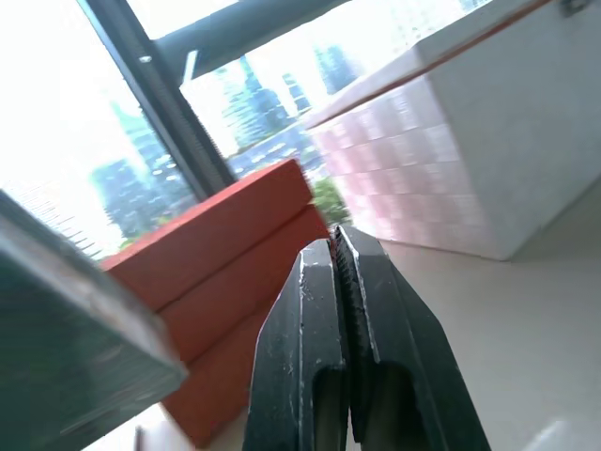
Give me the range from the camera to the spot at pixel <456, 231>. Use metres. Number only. 0.342
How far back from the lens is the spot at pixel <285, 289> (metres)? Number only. 0.075
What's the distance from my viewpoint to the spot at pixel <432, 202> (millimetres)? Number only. 353
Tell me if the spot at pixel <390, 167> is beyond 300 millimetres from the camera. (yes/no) Yes
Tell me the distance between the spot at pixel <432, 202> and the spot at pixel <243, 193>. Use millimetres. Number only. 180
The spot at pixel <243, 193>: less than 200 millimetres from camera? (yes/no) No
